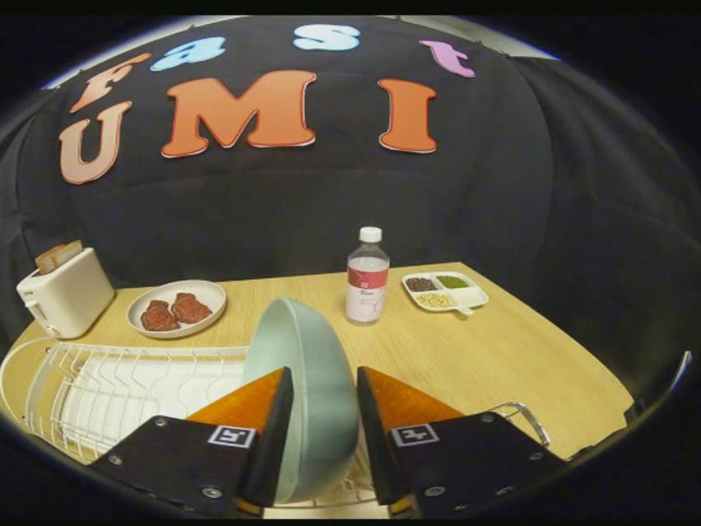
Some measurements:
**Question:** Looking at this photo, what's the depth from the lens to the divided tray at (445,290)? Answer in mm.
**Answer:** Approx. 507 mm.

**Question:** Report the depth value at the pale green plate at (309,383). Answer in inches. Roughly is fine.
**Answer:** Approx. 4 in.

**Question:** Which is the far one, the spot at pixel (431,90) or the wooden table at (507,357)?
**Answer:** The spot at pixel (431,90).

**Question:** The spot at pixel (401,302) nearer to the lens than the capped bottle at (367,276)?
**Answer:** No.

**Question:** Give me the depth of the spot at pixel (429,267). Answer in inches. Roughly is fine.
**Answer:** Approx. 26 in.

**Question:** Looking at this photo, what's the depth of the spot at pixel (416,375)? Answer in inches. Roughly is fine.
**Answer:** Approx. 12 in.

